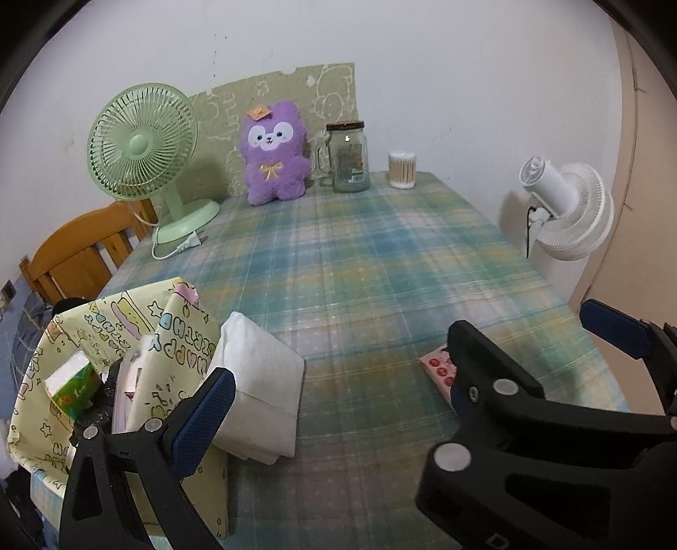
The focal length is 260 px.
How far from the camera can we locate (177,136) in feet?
1.021

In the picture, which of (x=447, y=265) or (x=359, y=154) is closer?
(x=447, y=265)

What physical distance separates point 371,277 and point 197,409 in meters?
0.231

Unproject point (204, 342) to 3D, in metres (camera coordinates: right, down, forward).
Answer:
(-0.091, 0.031, 0.154)

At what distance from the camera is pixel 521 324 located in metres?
0.209

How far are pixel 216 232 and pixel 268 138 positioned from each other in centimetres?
20.7

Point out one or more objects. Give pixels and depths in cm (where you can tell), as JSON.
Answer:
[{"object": "green tissue pack", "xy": [72, 383]}, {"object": "wooden chair", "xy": [81, 250]}, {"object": "purple plush toy", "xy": [274, 152], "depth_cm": 42.9}, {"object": "cotton-swab tub", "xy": [402, 169], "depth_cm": 45.6}, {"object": "yellow patterned fabric bag", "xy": [182, 339], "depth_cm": 13.0}, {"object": "white tissue pack", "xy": [258, 394], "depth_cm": 14.0}]

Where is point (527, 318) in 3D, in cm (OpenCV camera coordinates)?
(18.7, 2.3, 21.3)

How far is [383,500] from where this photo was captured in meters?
0.123

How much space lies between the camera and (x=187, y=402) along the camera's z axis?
7.8cm

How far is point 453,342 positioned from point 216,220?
50.8cm

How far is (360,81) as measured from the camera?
419 millimetres

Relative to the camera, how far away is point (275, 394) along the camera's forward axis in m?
0.153

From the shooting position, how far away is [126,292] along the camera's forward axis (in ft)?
0.473

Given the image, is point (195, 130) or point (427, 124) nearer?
point (195, 130)

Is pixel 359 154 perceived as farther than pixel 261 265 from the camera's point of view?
Yes

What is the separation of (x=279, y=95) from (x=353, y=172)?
0.822 ft

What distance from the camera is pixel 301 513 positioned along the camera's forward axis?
4.72 inches
